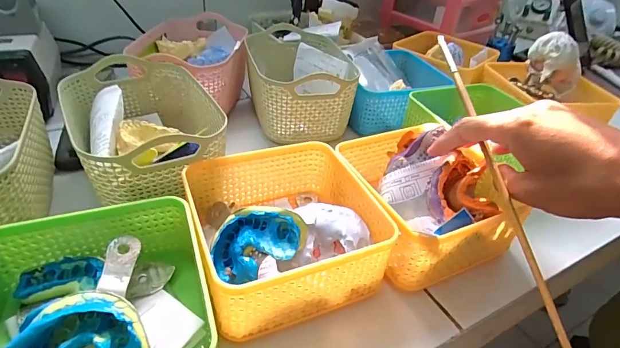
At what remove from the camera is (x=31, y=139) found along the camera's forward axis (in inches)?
11.96

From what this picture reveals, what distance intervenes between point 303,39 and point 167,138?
31.0 cm

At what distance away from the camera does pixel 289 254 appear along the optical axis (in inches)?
10.22

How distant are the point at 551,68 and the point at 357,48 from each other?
252mm

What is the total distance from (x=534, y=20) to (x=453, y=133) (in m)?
0.77

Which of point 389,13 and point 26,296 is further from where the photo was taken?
point 389,13

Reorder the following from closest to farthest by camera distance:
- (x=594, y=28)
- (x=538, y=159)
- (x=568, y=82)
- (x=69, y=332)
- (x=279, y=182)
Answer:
(x=69, y=332)
(x=538, y=159)
(x=279, y=182)
(x=568, y=82)
(x=594, y=28)

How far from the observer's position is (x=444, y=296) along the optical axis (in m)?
0.34

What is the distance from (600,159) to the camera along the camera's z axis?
0.736 ft

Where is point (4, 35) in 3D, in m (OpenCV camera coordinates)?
(-0.346, -0.157, 0.433)

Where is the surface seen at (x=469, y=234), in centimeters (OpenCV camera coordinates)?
(11.8, 4.5, 28.4)

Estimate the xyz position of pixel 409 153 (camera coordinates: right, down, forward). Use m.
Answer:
(0.098, -0.020, 0.376)

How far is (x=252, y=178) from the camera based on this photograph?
34.2cm

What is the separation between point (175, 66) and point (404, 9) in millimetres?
481

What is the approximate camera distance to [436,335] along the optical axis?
275mm

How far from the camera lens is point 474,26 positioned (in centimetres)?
65.3

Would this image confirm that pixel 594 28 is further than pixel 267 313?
Yes

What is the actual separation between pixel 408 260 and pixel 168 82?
310 millimetres

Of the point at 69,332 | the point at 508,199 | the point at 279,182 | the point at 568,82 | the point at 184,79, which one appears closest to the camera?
the point at 69,332

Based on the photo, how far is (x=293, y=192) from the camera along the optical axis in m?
0.37

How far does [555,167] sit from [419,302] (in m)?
0.14

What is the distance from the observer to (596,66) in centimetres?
73.5
